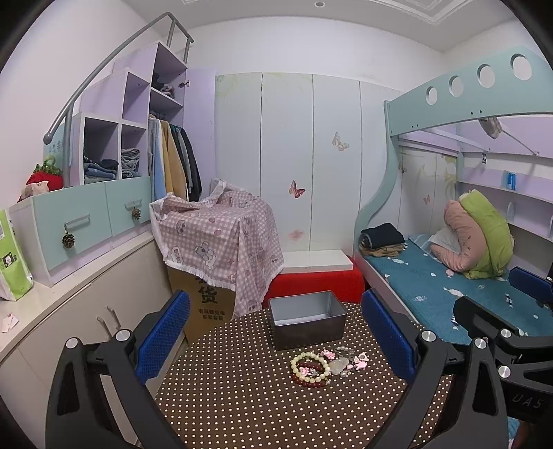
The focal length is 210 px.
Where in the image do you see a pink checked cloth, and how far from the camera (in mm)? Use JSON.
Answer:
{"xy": [218, 235], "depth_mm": 906}

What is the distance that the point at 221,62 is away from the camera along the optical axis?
131.6 centimetres

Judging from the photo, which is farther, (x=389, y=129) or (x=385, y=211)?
(x=385, y=211)

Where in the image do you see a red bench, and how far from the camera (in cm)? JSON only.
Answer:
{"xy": [311, 280], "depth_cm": 142.8}

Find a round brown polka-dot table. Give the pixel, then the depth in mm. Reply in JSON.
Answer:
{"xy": [242, 408], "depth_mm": 242}

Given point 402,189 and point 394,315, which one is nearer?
point 394,315

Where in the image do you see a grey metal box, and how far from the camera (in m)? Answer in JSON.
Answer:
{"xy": [307, 323], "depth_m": 0.362}

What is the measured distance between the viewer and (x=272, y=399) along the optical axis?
26.0 cm

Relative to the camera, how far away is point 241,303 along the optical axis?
0.872 metres

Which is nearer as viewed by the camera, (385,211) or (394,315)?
(394,315)

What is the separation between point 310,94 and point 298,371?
1.735 metres

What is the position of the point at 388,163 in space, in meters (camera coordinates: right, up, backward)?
(0.917, 0.563, -1.532)

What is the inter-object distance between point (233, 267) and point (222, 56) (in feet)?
5.542

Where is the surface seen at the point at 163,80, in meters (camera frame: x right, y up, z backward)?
(-0.927, 1.229, -1.234)

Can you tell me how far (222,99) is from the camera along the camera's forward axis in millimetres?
1414

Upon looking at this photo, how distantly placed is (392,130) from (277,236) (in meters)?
1.257

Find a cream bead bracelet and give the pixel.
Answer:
(309,366)

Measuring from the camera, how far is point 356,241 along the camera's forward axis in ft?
5.597

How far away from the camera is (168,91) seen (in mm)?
1123

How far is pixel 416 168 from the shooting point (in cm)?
154.6

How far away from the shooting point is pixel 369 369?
0.991 feet

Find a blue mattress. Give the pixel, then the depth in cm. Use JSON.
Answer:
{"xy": [432, 283], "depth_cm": 101.9}

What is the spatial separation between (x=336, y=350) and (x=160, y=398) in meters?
0.337
